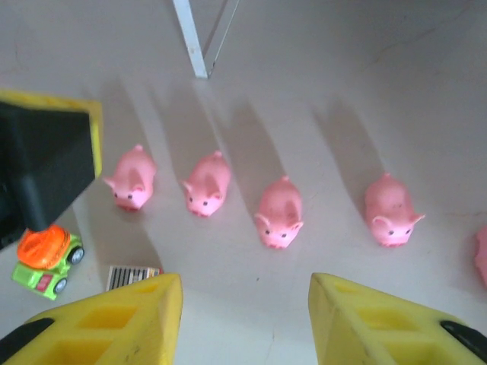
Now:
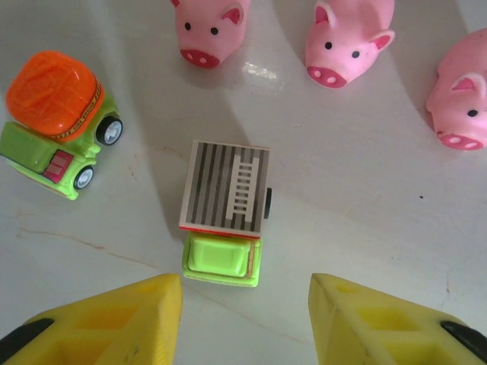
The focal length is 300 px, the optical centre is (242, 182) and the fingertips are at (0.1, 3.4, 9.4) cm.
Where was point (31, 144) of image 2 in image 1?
[29, 274]
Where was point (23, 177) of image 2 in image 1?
[25, 291]
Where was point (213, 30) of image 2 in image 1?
[129, 196]
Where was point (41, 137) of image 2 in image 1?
[34, 269]
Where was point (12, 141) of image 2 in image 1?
[19, 273]
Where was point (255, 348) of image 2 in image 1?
out of view
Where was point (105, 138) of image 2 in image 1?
[72, 260]
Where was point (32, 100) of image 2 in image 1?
[30, 251]
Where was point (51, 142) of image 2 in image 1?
[39, 271]
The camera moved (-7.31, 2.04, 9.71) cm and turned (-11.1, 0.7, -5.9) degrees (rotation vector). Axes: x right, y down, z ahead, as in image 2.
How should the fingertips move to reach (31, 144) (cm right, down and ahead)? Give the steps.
Match in image 1: (29, 274)
Lens distortion: small
Without the rotation = (29, 274) rotated by (11.1, -0.7, 5.9) degrees = (25, 192)
Shift in y = 192 - 144 = 48 px
Pixels from centre = 192 - 182 = 10 px
Depth = (focal length * move down - pixels from centre * move ahead) / shift = (300 * 2.04 - 10 * 9.71) / 48 = (612 - 97.1) / 48 = 514.9 / 48 = 10.7 cm
Right of the camera = (x - centre x) * depth / focal length = (31 - 242) * 10.7 / 300 = -7.5 cm
Down from the camera = (y - centre y) * depth / focal length = (144 - 182) * 10.7 / 300 = -1.4 cm
From the fingertips = (right, down, depth) - fingertips = (-7.5, -1.4, 10.7) - (0.1, 3.4, 9.4) = (-7.6, -4.8, 1.3) cm
Would closing now pinch that exact spot? no
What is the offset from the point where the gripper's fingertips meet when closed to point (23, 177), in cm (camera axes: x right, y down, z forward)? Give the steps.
Match in image 1: (25, 291)
Lens distortion: small, but there's too little parallax to triangulate reliably
Depth by eye ~ 13.3 cm
Right of the camera = (x - centre x) * depth / focal length = (23 - 242) * 13.3 / 300 = -9.7 cm
Down from the camera = (y - centre y) * depth / focal length = (177 - 182) * 13.3 / 300 = -0.2 cm
From the fingertips = (right, down, depth) - fingertips = (-9.7, -0.2, 13.3) - (0.1, 3.4, 9.4) = (-9.8, -3.6, 3.9) cm
Would closing now pinch that exact spot? no
